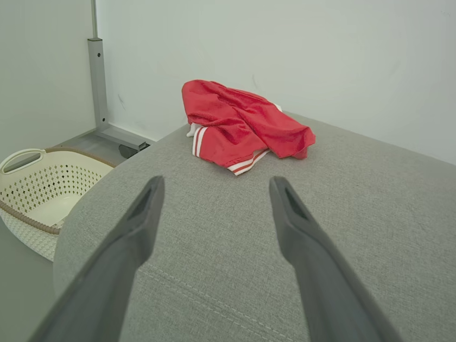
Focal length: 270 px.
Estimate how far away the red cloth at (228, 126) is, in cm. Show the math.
Physical span ≈ 17.0 cm
Edge pixels: (184, 105), (295, 157)
Span in the image = √((295 - 184)² + (157 - 105)²) = 123 px
Depth = focal length · physical span / span in the image = 270 · 17.0 / 123 = 37.3 cm
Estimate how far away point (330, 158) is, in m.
0.390
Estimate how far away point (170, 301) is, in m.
0.232
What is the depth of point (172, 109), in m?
0.855
